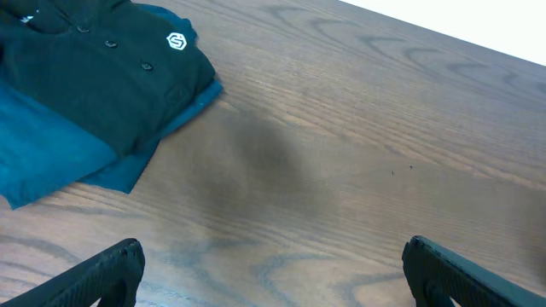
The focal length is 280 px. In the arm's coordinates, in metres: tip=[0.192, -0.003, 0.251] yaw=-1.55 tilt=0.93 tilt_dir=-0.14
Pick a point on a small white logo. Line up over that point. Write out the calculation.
Small white logo: pixel (177, 39)
Spot straight below the gripper: (224, 278)
Error right in the image ≈ -0.086 m
Error up in the image ≈ 0.255 m
Image right, in the arm's axes = (cos(yaw), sin(yaw)) = (cos(-1.55), sin(-1.55)) = (0.021, -1.000)
Image up, in the arm's axes = (-sin(yaw), cos(yaw)) = (1.000, 0.021)
Move = error right × image right + error up × image up = -0.086 × (0.021, -1.000) + 0.255 × (1.000, 0.021) = (0.253, 0.091) m
Goal = tip + move = (0.192, -0.003) + (0.253, 0.091) = (0.445, 0.088) m
Distance to move = √(0.253² + 0.091²) = 0.269 m
Already lined up (within 0.02 m)? 0.269 ≥ 0.02, so no
